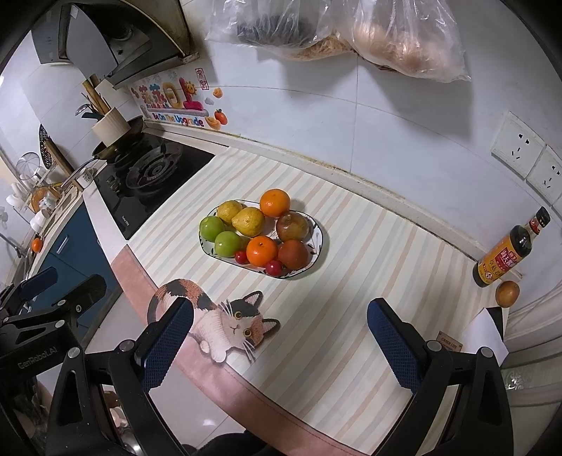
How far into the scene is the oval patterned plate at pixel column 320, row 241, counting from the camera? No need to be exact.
423 millimeters

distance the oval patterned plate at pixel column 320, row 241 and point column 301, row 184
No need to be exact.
196 millimeters

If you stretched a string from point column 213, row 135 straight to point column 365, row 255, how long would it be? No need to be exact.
646 millimeters

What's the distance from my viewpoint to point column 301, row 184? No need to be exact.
550 millimeters

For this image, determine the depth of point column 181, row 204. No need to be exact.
578 millimeters

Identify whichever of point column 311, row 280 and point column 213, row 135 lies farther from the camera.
point column 213, row 135

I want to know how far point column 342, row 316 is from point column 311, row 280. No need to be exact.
95 millimeters

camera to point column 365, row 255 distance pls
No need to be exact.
423 millimeters

